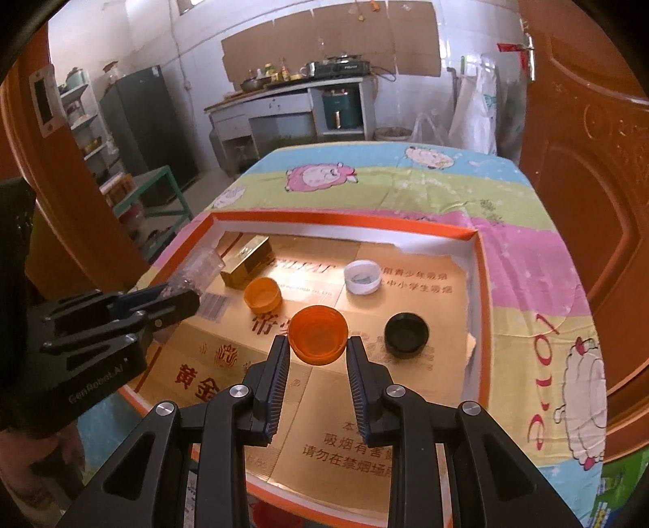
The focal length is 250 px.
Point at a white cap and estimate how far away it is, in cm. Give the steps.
Pixel: (362, 276)
Opposite edges: (344, 279), (381, 276)
Size in pixels = sqrt((381 - 344)^2 + (279 - 276)^2) = 37 px
True size ≈ 3.0 cm
Depth = focal length * true size / size in pixels = 250 * 3.0 / 37 = 20.3 cm
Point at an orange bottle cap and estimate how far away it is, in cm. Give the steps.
Pixel: (319, 333)
Opposite edges: (309, 364), (325, 305)
Size in pixels = sqrt((325 - 309)^2 + (364 - 305)^2) = 61 px
True size ≈ 3.1 cm
Depth = focal length * true size / size in pixels = 250 * 3.1 / 61 = 12.7 cm
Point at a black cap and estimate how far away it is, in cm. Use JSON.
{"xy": [407, 333], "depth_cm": 15.6}
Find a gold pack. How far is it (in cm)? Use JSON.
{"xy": [246, 266], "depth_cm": 23.0}
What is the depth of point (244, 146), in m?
1.759
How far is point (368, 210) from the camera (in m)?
0.287
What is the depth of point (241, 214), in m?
0.277
